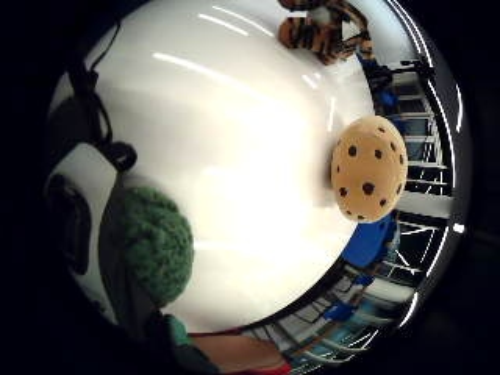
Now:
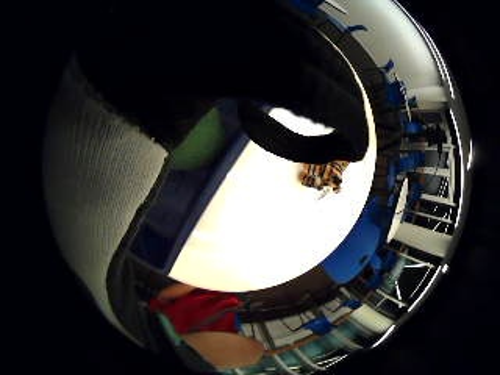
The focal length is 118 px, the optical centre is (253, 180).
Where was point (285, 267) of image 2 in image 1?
[301, 272]
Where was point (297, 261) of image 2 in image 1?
[322, 252]
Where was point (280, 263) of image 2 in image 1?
[291, 267]
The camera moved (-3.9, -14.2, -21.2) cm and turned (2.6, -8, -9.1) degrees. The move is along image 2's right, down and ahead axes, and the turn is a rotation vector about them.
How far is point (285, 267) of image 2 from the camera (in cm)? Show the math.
Match in image 1: (301, 272)
Lens distortion: too large to triangulate
Estimated depth ≈ 34.0 cm
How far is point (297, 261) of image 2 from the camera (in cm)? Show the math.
Match in image 1: (322, 252)
Lens distortion: too large to triangulate
Estimated depth ≈ 35.2 cm
